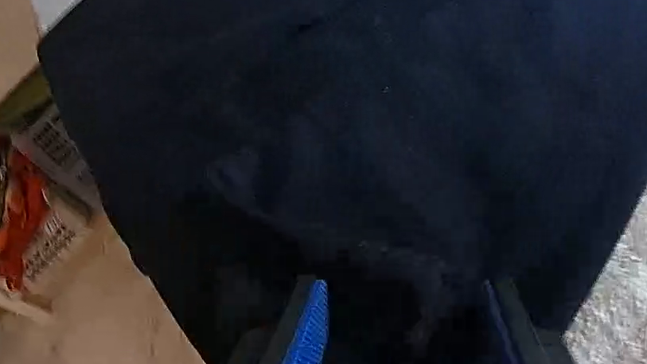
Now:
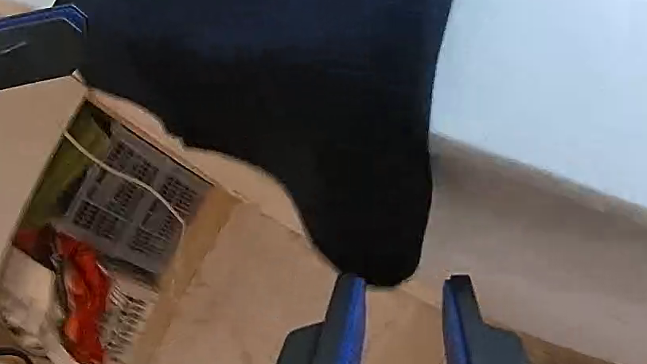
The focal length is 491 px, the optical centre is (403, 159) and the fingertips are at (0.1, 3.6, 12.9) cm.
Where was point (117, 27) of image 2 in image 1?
[103, 128]
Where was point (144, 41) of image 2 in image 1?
[128, 171]
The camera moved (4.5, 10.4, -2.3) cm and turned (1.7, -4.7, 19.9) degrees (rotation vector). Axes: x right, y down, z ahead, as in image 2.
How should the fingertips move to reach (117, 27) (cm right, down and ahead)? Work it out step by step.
Same point in image 1: (103, 128)
Lens distortion: too large to triangulate
Depth by eye ≈ 21.6 cm
Right of the camera ≈ -14.8 cm
Down from the camera ≈ -6.8 cm
From the fingertips = (right, down, depth) - fingertips = (-14.8, -6.8, 21.6) - (0.1, 3.6, 12.9) = (-14.9, -10.4, 8.7) cm
If I closed now, would that point be between the fingertips? no
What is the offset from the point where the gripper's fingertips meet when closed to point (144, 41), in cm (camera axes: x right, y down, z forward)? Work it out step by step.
Same point in image 1: (128, 171)
Lens distortion: too large to triangulate
Depth by eye ≈ 20.1 cm
Right of the camera ≈ -12.0 cm
Down from the camera ≈ -5.5 cm
From the fingertips = (right, down, depth) - fingertips = (-12.0, -5.5, 20.1) - (0.1, 3.6, 12.9) = (-12.1, -9.1, 7.2) cm
If I closed now, would that point be between the fingertips? no
